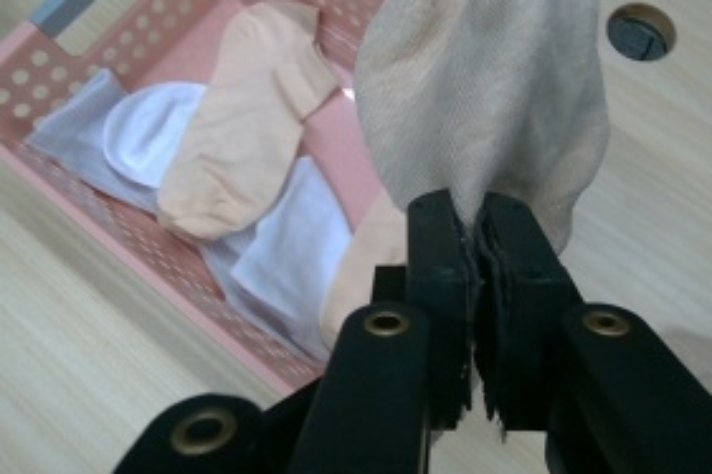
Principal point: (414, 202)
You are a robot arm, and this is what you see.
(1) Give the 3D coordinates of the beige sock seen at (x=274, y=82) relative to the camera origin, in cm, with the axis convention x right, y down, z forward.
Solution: (-9.4, -8.1, 37.2)
